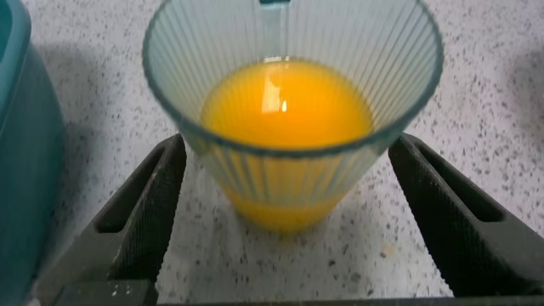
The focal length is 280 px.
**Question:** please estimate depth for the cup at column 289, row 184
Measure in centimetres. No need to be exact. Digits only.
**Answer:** 7

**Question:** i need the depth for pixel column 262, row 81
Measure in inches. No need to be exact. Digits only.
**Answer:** 5

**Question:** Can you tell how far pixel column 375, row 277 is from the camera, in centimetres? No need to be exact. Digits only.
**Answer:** 14

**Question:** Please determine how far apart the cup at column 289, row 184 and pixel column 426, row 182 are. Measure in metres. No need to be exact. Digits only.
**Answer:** 0.05

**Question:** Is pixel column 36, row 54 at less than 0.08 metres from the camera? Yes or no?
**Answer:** No

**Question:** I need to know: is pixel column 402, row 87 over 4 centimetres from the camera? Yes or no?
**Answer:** Yes

